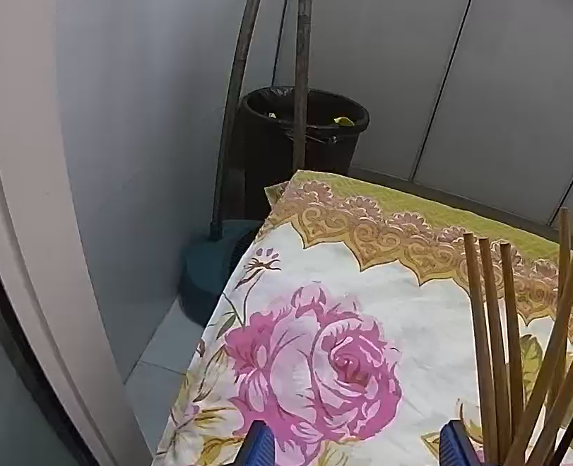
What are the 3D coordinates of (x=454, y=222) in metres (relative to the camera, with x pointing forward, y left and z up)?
(0.503, -0.202, 0.018)

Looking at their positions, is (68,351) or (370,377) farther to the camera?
(370,377)

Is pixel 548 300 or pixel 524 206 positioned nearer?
pixel 548 300

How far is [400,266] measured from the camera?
16.81 inches

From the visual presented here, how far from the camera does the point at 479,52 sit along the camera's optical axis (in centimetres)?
85.7

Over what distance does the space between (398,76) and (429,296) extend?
70.8 cm

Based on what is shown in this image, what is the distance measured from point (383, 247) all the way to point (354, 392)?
182mm

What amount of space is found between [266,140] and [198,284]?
290 mm

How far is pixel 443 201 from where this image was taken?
3.489 feet

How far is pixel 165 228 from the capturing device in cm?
69.0

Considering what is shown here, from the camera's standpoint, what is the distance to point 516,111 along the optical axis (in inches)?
35.43

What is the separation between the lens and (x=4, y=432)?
0.226 m

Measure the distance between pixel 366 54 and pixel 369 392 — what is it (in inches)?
32.92

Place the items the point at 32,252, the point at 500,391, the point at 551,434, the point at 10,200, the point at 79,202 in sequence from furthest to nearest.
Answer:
the point at 79,202
the point at 32,252
the point at 10,200
the point at 500,391
the point at 551,434

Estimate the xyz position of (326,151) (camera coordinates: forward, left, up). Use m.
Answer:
(0.783, -0.069, 0.149)

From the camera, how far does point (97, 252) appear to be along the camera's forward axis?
511mm

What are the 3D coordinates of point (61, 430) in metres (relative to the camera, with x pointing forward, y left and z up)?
(0.288, 0.186, -0.142)

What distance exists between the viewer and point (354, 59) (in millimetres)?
954

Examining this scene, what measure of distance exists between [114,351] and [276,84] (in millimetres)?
731

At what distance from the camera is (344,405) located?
0.298 m

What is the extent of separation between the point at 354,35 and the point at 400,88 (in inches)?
6.52

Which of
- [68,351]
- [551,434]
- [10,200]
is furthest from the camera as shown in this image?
[68,351]

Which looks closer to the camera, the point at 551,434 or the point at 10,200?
the point at 551,434
